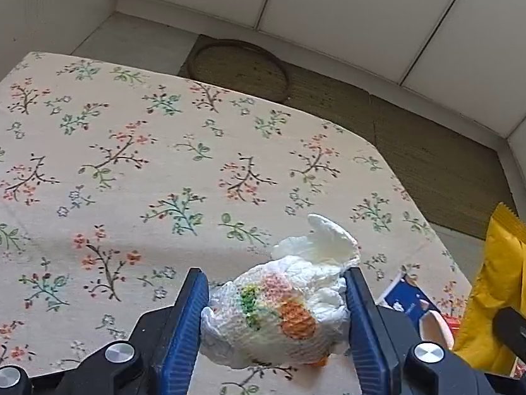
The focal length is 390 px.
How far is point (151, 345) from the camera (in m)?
0.08
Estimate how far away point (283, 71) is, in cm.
96.5
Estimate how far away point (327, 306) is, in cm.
10.4
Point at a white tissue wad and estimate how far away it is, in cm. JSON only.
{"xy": [282, 311], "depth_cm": 10.2}
